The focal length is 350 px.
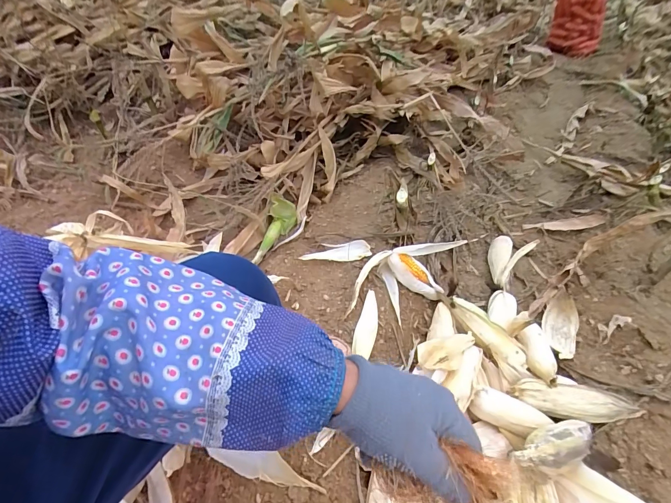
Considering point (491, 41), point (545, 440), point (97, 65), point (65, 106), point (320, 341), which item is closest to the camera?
point (320, 341)

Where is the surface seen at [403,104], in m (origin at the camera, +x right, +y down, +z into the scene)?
(0.242, -0.524, 1.266)

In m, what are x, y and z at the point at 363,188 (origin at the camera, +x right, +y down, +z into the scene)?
(0.094, -0.214, 1.209)

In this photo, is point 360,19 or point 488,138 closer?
point 488,138

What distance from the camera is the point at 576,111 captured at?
1.805 m

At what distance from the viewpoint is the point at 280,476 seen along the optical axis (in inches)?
22.73

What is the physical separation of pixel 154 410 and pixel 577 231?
1288 millimetres

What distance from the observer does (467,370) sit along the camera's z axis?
0.668 meters

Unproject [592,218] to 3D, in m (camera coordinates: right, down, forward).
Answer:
(0.828, -0.105, 1.144)

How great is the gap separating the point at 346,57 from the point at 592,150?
1.122 m

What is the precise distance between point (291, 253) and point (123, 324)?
79.9cm

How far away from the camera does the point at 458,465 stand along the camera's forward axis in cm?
23.6

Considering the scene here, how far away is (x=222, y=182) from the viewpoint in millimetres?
1276

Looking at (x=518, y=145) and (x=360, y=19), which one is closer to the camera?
(x=518, y=145)

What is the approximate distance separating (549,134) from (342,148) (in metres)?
1.057

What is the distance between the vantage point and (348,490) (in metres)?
0.612

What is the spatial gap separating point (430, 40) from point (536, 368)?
4.775ft

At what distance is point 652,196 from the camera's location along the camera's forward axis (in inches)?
42.28

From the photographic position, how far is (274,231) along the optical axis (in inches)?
44.33

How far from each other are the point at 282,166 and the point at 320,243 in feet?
1.132

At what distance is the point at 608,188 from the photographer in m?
1.253

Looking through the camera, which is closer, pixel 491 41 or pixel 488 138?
pixel 488 138

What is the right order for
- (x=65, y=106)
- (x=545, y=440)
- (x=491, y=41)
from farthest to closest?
(x=491, y=41), (x=65, y=106), (x=545, y=440)
